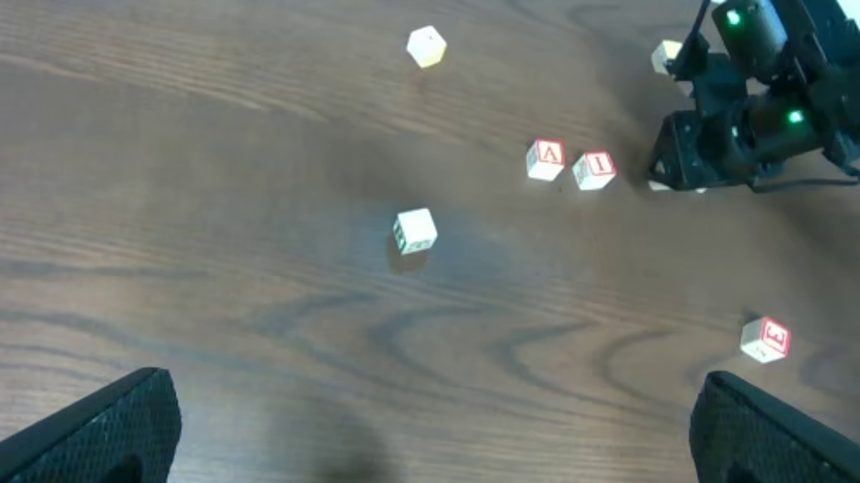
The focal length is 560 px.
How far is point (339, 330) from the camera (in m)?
0.48
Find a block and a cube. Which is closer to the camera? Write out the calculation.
Block: at (765, 337), depth ≈ 54.7 cm
Cube: at (423, 43), depth ≈ 62.1 cm
Comparison: 54.7 < 62.1
Closer: block
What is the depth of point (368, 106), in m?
0.60
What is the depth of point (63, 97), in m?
0.52
